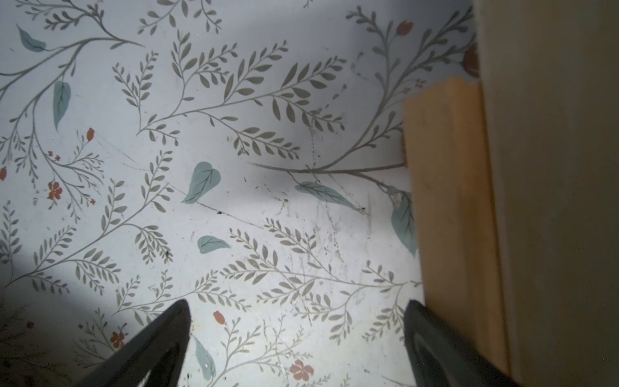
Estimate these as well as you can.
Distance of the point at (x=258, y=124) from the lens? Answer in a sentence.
It's about 13.9 cm away.

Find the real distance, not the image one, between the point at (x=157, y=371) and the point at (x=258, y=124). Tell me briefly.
About 12.0 cm apart.

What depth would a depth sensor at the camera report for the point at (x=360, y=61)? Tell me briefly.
Depth: 12.7 cm.

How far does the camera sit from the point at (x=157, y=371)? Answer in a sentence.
It's 8.0 cm away.

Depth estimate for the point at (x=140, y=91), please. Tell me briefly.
Looks like 15.0 cm.

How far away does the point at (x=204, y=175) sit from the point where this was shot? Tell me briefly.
14.7 cm.

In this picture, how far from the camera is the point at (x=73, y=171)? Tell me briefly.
Approximately 16.2 cm.

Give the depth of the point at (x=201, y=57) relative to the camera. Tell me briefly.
Looks like 14.1 cm.

